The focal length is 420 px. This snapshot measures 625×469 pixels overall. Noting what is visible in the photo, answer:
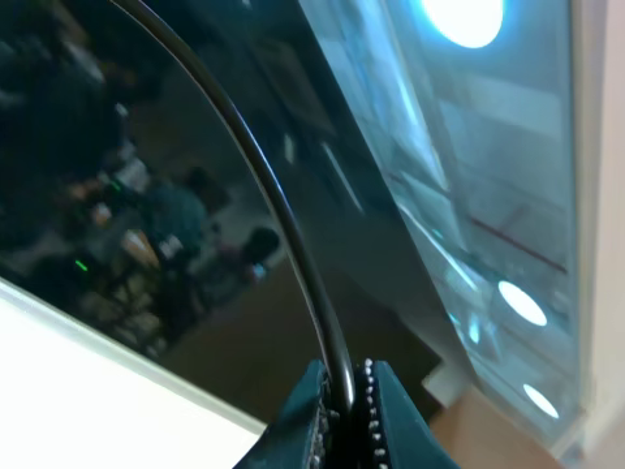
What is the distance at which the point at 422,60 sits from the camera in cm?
167.2

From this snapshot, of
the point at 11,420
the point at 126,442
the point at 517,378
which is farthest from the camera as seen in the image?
the point at 517,378

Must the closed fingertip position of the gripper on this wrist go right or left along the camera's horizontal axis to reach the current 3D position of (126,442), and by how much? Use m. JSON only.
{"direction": "left", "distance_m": 0.257}

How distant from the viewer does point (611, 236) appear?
1.280m

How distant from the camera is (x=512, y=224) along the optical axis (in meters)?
1.884

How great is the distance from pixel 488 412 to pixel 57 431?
933 mm

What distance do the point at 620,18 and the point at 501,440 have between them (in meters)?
0.964

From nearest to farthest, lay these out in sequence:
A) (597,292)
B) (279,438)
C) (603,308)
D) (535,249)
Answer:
1. (279,438)
2. (597,292)
3. (603,308)
4. (535,249)

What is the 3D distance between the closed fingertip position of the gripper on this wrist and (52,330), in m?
0.492

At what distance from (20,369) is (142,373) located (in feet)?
0.456

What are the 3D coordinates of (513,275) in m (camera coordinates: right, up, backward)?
(1.051, -0.214, -2.120)

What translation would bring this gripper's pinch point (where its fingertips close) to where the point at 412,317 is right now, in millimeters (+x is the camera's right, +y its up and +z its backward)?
(269, -194, -1054)

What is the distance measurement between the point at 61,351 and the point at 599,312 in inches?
71.76

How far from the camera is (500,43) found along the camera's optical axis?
4.331ft

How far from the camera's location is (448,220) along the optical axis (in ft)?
7.608

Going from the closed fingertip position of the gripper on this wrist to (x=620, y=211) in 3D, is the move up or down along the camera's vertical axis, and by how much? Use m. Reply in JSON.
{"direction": "up", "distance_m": 0.104}

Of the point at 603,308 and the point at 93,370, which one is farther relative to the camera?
the point at 603,308

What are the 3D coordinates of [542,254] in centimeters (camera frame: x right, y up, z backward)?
(105.1, -9.2, -184.2)

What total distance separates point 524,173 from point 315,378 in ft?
5.815

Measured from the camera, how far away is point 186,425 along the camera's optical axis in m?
0.637

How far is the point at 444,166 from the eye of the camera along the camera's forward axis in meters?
2.032

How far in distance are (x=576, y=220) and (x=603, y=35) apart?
62.0 centimetres

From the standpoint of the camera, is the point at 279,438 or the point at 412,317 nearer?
the point at 279,438

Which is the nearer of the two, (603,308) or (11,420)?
(11,420)

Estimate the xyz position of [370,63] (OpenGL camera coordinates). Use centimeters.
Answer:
(27.4, 80.1, -195.9)

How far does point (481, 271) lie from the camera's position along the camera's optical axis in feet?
7.760

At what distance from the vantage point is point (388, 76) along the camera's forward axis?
1916mm
